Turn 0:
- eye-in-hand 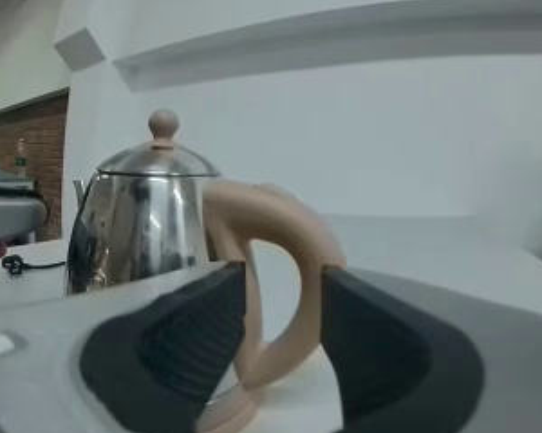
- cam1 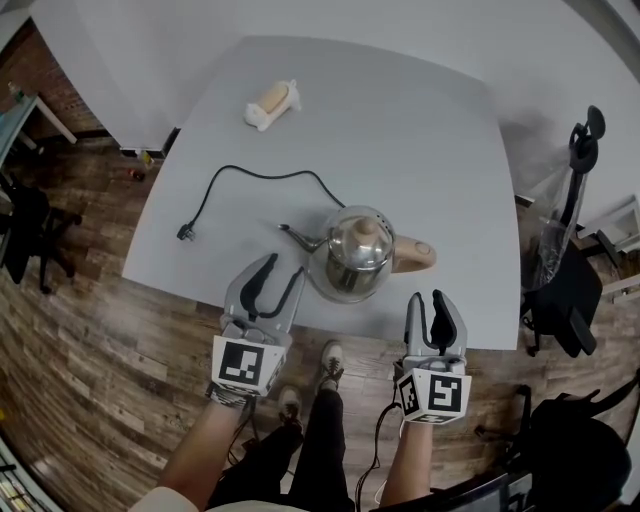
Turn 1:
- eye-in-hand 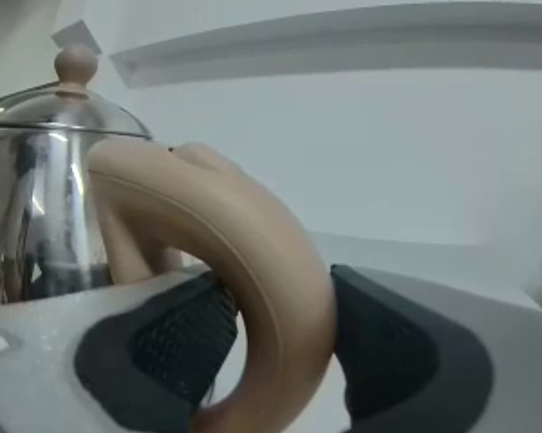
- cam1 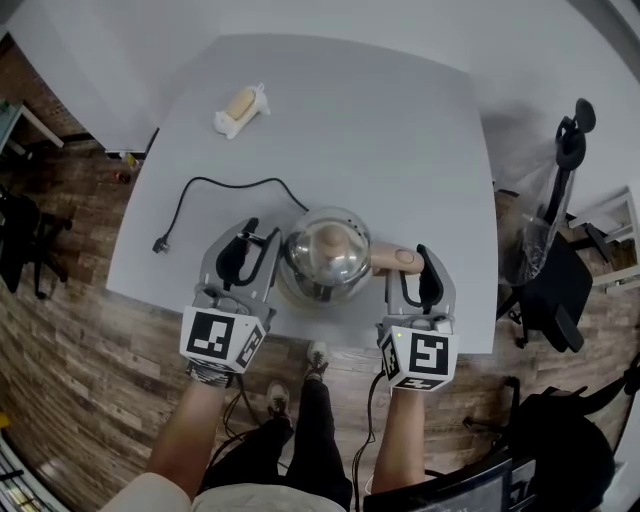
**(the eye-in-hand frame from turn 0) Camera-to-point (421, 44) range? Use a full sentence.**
Point (421, 44) appears at a camera distance of 66.3 cm.

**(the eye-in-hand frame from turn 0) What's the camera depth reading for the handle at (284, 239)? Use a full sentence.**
The depth at the handle at (284, 239) is 13.7 cm.

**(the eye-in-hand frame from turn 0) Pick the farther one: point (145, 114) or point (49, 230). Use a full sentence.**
Of point (145, 114) and point (49, 230), the one sitting further away is point (49, 230).

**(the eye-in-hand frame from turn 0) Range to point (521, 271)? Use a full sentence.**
Point (521, 271) lies at roughly 33.4 cm from the camera.

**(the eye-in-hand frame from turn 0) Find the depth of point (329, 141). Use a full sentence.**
The depth at point (329, 141) is 85.2 cm.

